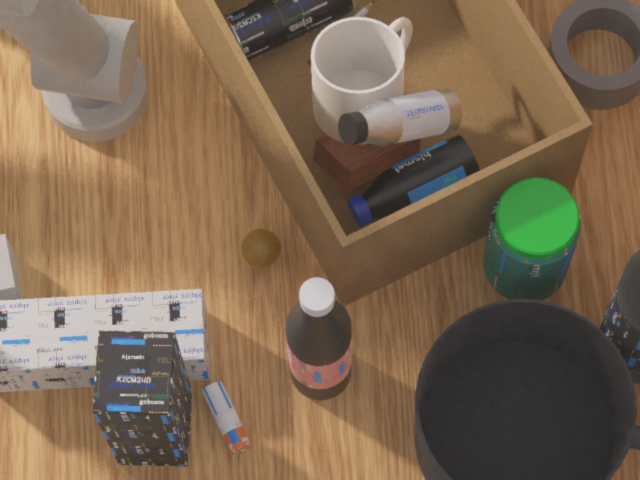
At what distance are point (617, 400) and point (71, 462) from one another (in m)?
0.52

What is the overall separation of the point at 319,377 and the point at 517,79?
36.5 centimetres

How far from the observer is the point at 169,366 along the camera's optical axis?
1604 millimetres

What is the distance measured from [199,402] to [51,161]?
11.76 inches

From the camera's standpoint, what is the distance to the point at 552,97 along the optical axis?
175.2 centimetres

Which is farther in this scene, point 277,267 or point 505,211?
point 277,267

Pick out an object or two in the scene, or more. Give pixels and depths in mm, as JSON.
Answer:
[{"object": "jar", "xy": [531, 239], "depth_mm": 1699}]

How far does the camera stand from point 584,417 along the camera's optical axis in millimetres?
1776

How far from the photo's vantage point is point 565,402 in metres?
1.78

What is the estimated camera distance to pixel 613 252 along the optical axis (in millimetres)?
1839

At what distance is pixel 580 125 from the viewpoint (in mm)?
1702

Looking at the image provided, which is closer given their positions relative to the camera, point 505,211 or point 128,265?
point 505,211

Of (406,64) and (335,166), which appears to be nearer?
(335,166)

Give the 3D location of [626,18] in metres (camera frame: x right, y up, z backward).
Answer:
(0.312, 0.225, -1.882)

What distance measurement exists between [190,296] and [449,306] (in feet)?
0.85

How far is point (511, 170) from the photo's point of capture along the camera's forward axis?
5.596 feet

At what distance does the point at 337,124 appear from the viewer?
178.1cm

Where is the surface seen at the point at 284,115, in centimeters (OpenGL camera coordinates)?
(-3.6, 12.7, -189.3)
